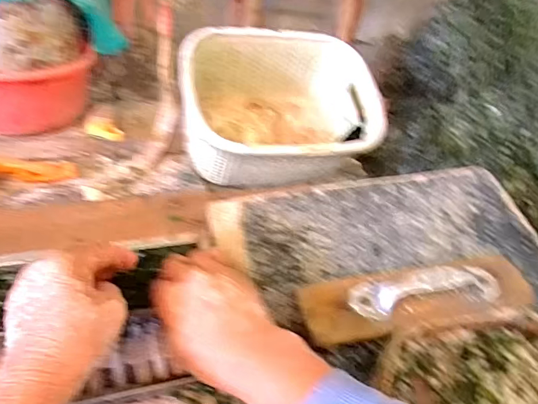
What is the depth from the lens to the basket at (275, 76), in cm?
57.3
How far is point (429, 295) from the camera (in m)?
0.36
